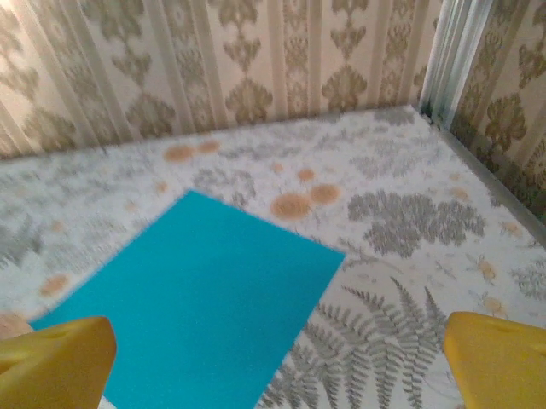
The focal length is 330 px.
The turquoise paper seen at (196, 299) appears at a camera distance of 0.28 metres.
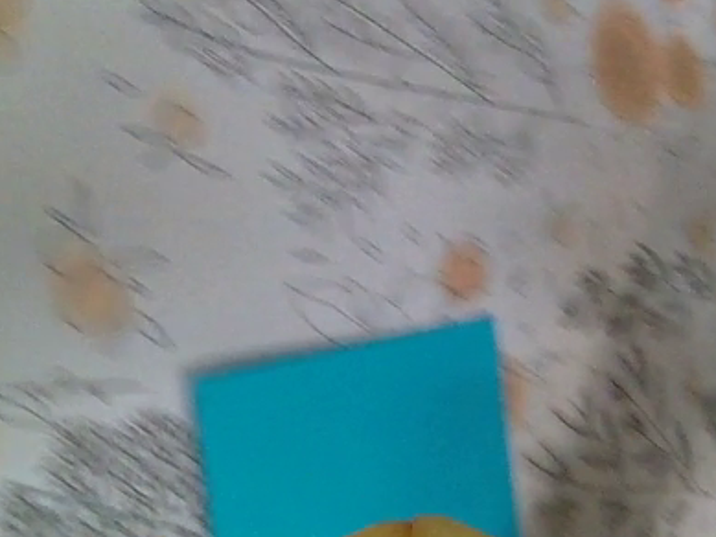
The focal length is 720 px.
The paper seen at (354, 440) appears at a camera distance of 0.18 metres.
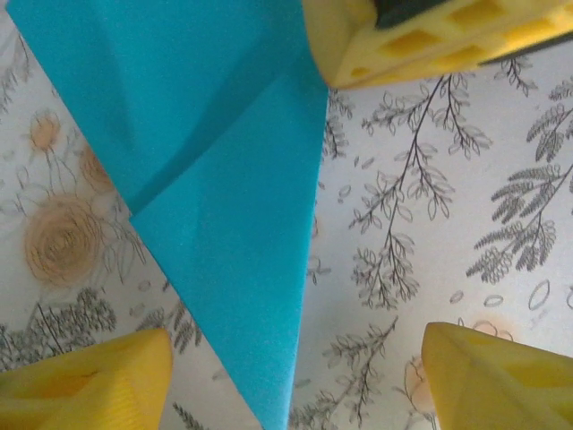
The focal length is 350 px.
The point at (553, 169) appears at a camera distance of 0.12 metres.
